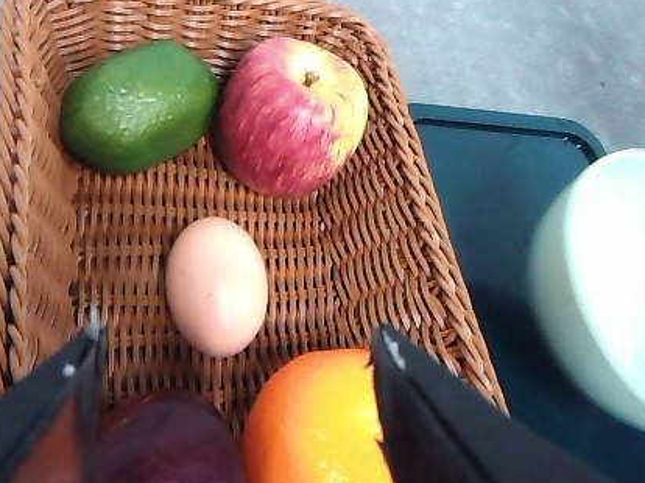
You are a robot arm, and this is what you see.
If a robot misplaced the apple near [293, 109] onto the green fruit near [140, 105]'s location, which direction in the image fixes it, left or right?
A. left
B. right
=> B.
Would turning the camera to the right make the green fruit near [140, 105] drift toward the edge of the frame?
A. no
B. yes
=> B.
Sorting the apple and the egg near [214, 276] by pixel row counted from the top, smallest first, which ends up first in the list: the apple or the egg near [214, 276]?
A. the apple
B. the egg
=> A.
